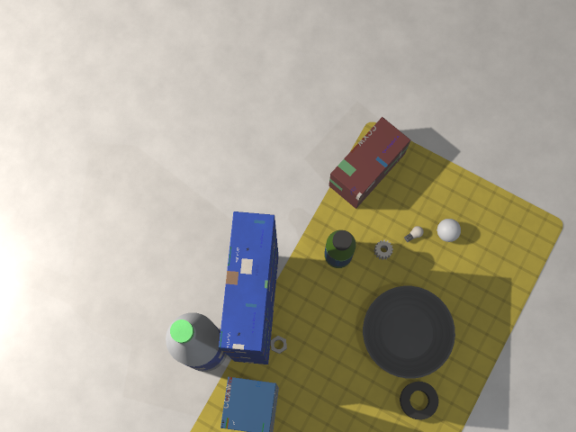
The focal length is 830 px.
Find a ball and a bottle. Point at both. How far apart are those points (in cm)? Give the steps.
Ball: pixel (448, 229), depth: about 138.6 cm
Bottle: pixel (339, 248), depth: about 129.6 cm
Gap in the image plane: about 19.0 cm
Depth gap = 138.6 - 129.6 = 9.0 cm
Distance = sqrt(gap in the image plane^2 + depth gap^2) = sqrt(19.0^2 + 9.0^2) = 21.0 cm
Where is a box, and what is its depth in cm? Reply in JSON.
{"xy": [249, 288], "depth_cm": 110.3}
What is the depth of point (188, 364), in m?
1.193
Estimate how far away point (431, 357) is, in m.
1.364
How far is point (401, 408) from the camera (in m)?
1.352
